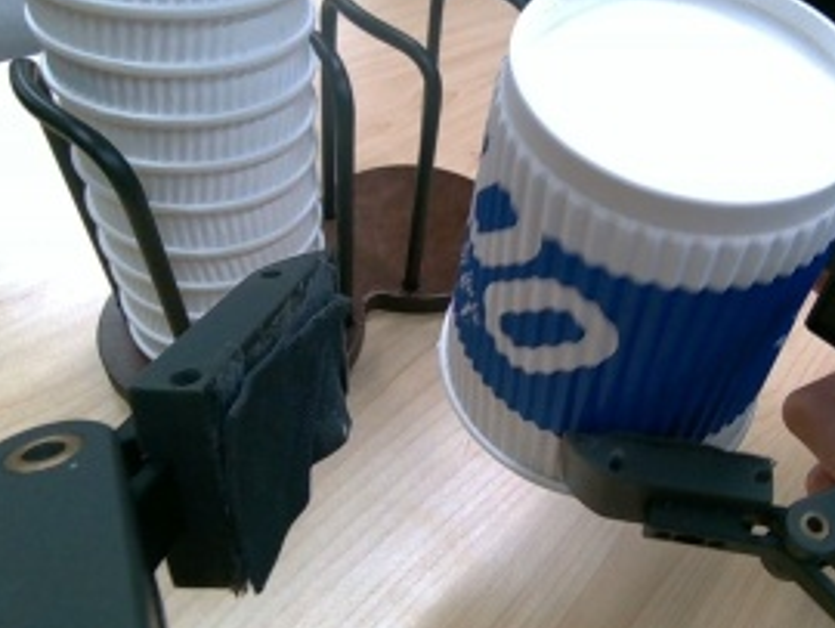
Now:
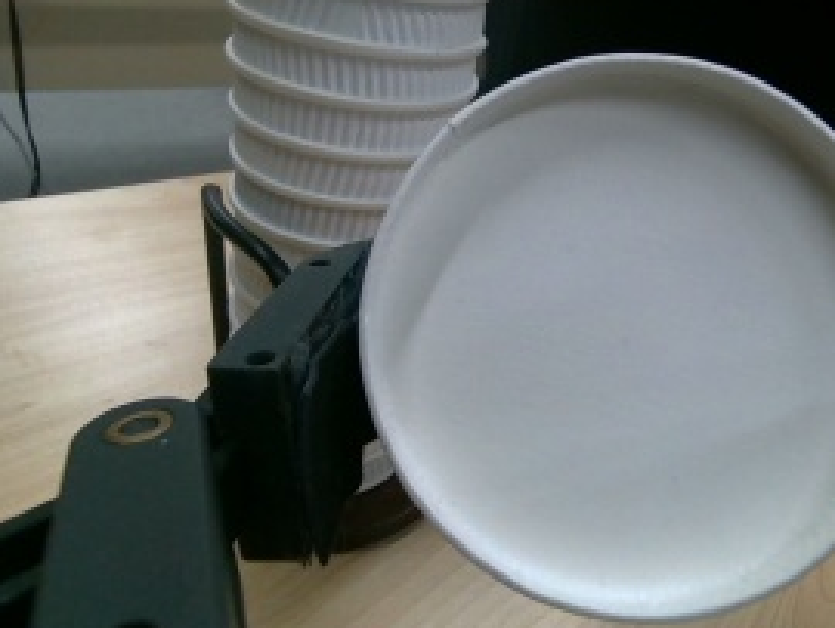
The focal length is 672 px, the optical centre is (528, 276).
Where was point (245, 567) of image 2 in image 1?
hidden
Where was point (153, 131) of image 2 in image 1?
out of view
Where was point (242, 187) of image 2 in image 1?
[49, 59]
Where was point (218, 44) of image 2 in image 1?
out of view
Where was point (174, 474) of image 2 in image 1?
on the gripper
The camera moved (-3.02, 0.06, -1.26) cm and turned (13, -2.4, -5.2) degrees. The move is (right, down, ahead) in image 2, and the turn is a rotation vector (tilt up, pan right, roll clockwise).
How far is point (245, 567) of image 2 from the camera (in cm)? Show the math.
Same point in image 1: hidden, so can't triangulate
Depth by eye ≈ 24.8 cm
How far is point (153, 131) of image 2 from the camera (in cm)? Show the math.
Same point in image 1: out of view, so can't triangulate
Depth by eye ≈ 186.3 cm
